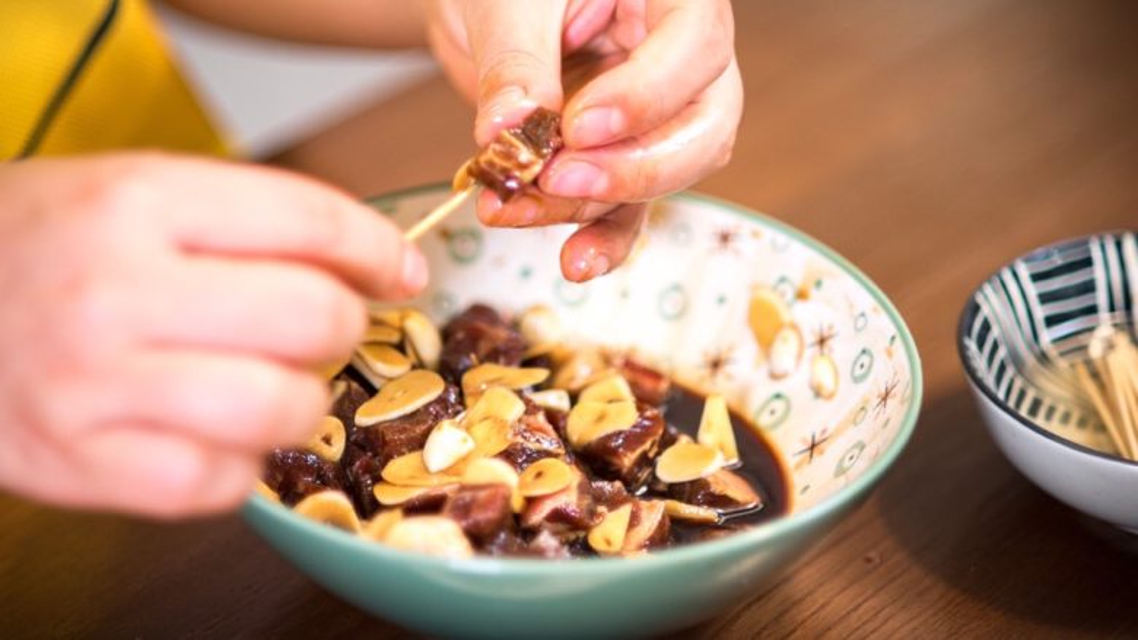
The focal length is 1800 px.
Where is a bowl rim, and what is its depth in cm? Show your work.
Pixel: (686, 550)
Opposite edges: (248, 515), (919, 375)
Apparent size = √((919 − 248)² + (515 − 375)²) = 685 px
True size ≈ 15.3 cm
Distance = focal length × true size ÷ apparent size = 1800 × 15.3 ÷ 685 = 40.2 cm
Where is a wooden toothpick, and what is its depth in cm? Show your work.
Pixel: (438, 213)
Opposite edges: (406, 238), (474, 185)
Apparent size = √((474 − 406)² + (238 − 185)²) = 86 px
True size ≈ 2.2 cm
Distance = focal length × true size ÷ apparent size = 1800 × 2.2 ÷ 86 = 46.0 cm
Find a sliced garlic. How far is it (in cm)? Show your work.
Pixel: (499, 378)
Opposite edges: (463, 382), (547, 373)
Apparent size = √((547 − 463)² + (382 − 373)²) = 84 px
True size ≈ 2.4 cm
Distance = focal length × true size ÷ apparent size = 1800 × 2.4 ÷ 84 = 51.4 cm
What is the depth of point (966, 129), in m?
0.676
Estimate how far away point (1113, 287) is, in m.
0.531
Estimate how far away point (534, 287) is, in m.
0.566
